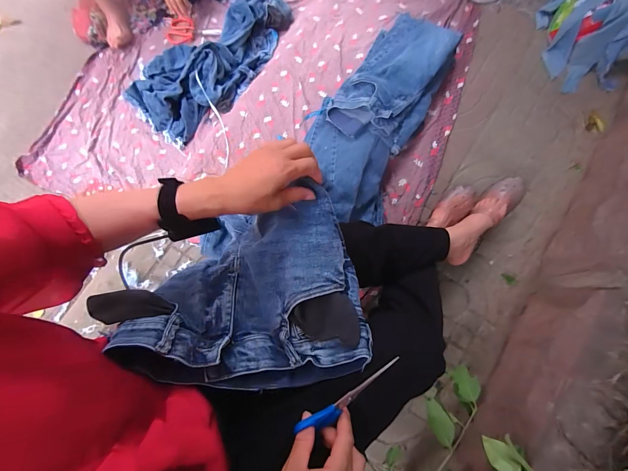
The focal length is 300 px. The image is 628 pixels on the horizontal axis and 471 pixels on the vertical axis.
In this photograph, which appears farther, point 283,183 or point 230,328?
point 230,328

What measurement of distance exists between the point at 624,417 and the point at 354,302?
0.523 m

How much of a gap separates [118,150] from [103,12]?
23.80 inches

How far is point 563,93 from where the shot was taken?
989 millimetres

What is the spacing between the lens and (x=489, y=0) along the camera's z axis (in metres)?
1.074

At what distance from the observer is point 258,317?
442 millimetres

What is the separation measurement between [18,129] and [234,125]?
3.179 feet

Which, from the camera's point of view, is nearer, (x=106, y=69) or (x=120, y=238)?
(x=120, y=238)

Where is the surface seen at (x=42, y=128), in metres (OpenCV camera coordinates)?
(-1.077, -0.422, 1.206)

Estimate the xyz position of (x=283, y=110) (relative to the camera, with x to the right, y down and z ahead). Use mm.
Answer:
(-99, -403, 986)

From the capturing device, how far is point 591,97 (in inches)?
38.57

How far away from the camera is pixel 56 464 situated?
0.690 feet

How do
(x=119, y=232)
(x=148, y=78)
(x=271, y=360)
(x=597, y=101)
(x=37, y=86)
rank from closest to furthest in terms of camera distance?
(x=119, y=232) < (x=271, y=360) < (x=597, y=101) < (x=148, y=78) < (x=37, y=86)

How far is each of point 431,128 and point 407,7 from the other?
1.668 feet

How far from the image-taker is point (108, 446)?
24.6 cm

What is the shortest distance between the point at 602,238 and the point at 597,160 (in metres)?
0.355

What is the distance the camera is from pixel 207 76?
1.035 meters

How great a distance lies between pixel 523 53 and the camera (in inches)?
40.78

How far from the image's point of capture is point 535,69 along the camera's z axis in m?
1.030

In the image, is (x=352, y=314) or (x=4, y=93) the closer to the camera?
(x=352, y=314)

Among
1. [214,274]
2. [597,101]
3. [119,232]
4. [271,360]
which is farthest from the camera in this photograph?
[597,101]

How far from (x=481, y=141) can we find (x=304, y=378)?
2.939 ft

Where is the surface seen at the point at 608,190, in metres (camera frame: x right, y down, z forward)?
(0.698, -0.106, 0.724)
